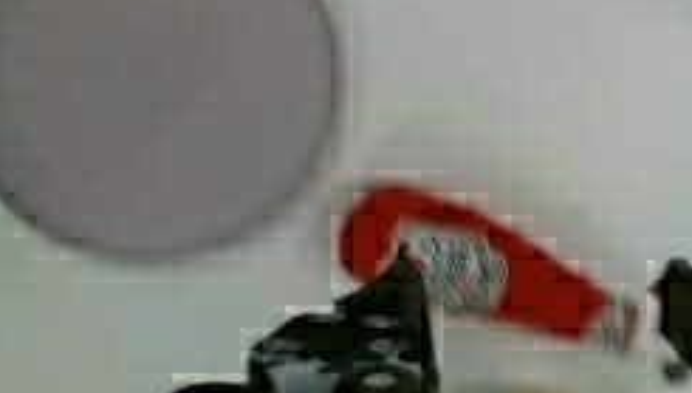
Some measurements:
What's the z-distance of point [286, 176] from the camera (centimetres)?

Roughly 56.1 centimetres

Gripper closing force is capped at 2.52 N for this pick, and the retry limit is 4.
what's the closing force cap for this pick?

2.52 N

how far away is the ketchup at pixel [481, 278] from the camera in this shot
[centimetres]

Roughly 54.6 centimetres

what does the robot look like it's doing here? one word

Grasping

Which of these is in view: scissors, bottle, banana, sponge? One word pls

Bottle

What's the depth of point [249, 318] in this frame (centimetres)?

Roughly 56.4 centimetres

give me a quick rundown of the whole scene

A red bottle with a pale label lies on its side on a white surface, with black gripper fingers close to it. A round greyish object, maybe a plate or lid, is partly in view at the upper left. The image is blurry and low-res.

